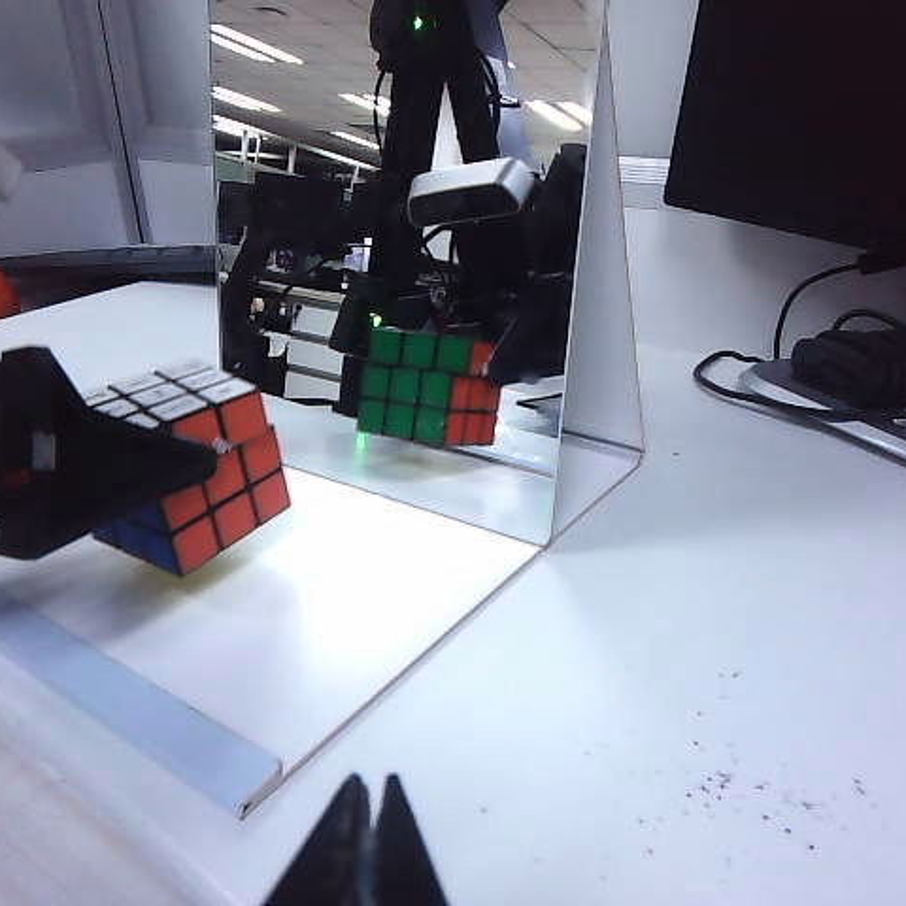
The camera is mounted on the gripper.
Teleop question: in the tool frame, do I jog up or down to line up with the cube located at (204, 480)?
down

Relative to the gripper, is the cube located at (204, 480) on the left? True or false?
true

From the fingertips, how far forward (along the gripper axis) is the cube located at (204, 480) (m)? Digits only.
0.181

